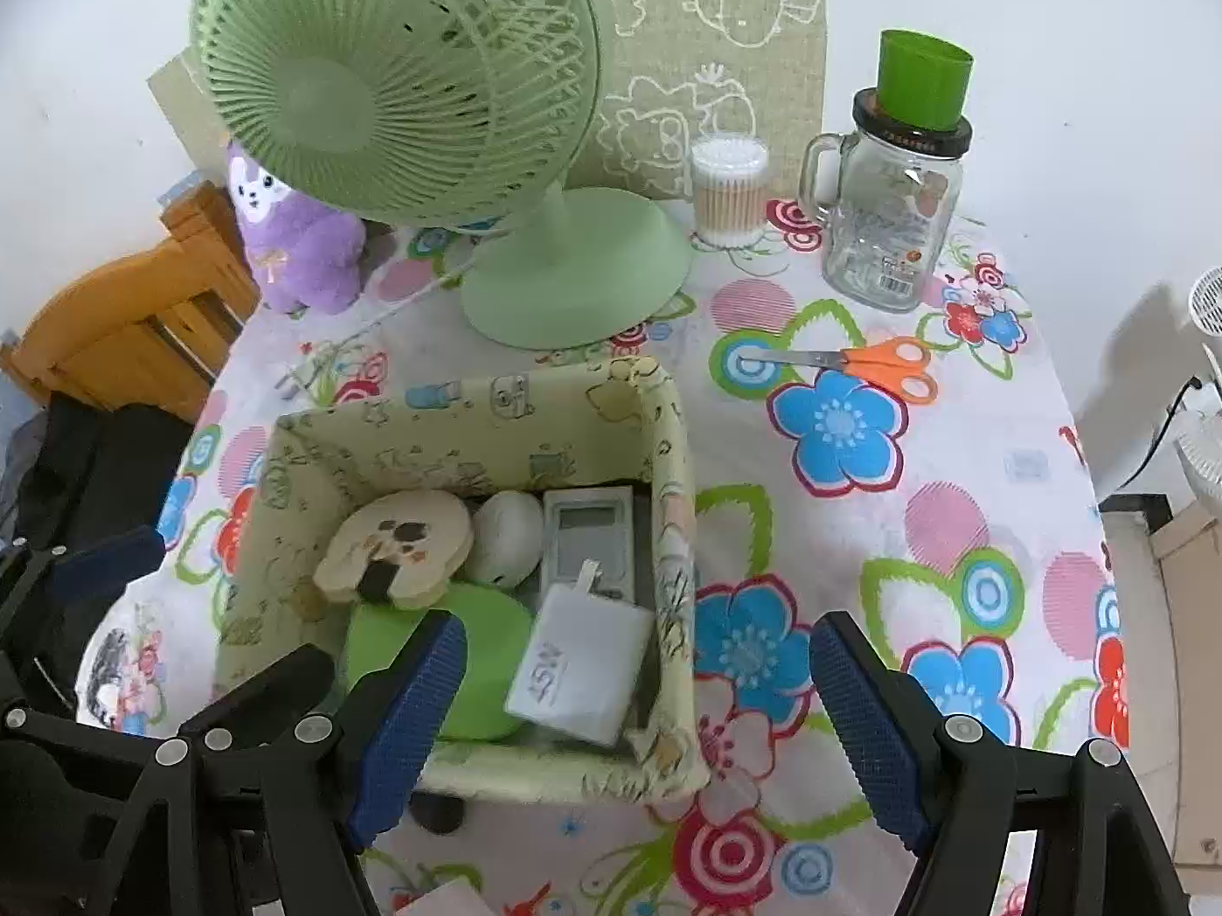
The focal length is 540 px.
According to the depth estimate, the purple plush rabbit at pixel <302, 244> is 13.6 inches from the camera.
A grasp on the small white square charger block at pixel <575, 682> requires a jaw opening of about 1.7 inches.
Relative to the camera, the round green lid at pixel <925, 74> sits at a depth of 7.2 inches.
